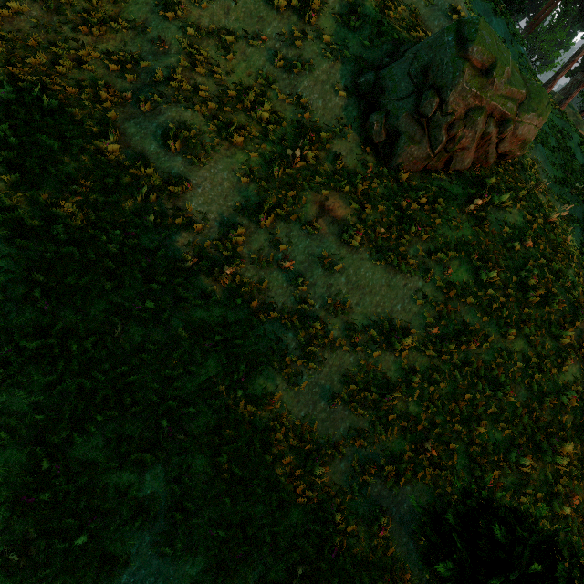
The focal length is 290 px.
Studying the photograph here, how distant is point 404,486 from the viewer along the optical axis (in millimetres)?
8477

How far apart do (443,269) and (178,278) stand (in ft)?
26.8

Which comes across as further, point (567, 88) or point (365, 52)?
point (567, 88)

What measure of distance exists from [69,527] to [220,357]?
4377 mm

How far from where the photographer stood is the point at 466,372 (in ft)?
30.3

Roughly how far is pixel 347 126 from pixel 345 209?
3.14 metres

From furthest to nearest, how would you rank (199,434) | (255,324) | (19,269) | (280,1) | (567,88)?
(567,88)
(280,1)
(255,324)
(199,434)
(19,269)

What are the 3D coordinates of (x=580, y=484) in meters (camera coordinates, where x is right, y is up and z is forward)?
(9.20, -6.15, 9.30)

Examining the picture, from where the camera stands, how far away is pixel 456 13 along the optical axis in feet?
39.1

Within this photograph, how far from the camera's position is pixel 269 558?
23.7 feet

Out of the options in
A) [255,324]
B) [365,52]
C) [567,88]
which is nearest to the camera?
[255,324]

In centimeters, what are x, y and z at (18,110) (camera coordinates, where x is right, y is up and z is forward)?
(-634, 420, 677)

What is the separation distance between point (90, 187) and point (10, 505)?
22.3 feet

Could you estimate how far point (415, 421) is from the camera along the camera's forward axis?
8883 millimetres

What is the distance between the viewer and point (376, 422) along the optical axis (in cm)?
869

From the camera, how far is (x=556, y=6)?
5409cm

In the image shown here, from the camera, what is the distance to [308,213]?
9.00 m

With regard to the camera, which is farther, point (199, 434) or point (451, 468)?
point (451, 468)

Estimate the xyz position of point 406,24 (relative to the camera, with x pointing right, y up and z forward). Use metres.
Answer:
(4.29, 10.04, 10.95)

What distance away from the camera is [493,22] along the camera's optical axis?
19.3 metres

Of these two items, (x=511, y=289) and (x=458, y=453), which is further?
(x=511, y=289)

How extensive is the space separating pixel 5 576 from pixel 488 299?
13.3 metres

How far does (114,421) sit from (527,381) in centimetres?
1182
